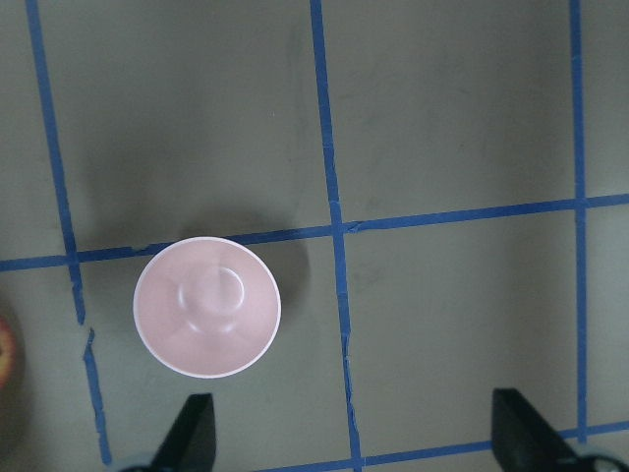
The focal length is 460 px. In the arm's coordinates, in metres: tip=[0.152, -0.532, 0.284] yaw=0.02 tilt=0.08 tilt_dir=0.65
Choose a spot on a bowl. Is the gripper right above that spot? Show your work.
Bowl: pixel (206, 297)
Spot straight below the gripper: (312, 282)
Error right in the image ~ -0.099 m
Error up in the image ~ -0.009 m
Image right, in the arm's axes = (cos(yaw), sin(yaw)) = (cos(0.02), sin(0.02)) = (1.000, 0.020)
Image up, in the arm's axes = (-sin(yaw), cos(yaw)) = (-0.020, 1.000)
Move = error right * image right + error up * image up = -0.099 * (1.000, 0.020) + (-0.009) * (-0.020, 1.000) = (-0.099, -0.011) m
Target = tip + move = (0.152, -0.532) + (-0.099, -0.011) = (0.053, -0.543) m
Distance to move = sqrt((-0.099)**2 + (-0.011)**2) = 0.100 m
Lined up (within 0.02 m)? 0.100 >= 0.02, so no
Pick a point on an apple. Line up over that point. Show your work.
Apple: pixel (7, 338)
Spot straight below the gripper: (312, 282)
Error right in the image ~ -0.287 m
Error up in the image ~ -0.044 m
Image right, in the arm's axes = (cos(yaw), sin(yaw)) = (cos(0.02), sin(0.02)) = (1.000, 0.020)
Image up, in the arm's axes = (-sin(yaw), cos(yaw)) = (-0.020, 1.000)
Move = error right * image right + error up * image up = -0.287 * (1.000, 0.020) + (-0.044) * (-0.020, 1.000) = (-0.286, -0.050) m
Target = tip + move = (0.152, -0.532) + (-0.286, -0.050) = (-0.134, -0.582) m
Distance to move = sqrt((-0.286)**2 + (-0.050)**2) = 0.290 m
Already lined up (within 0.02 m)? 0.290 >= 0.02, so no
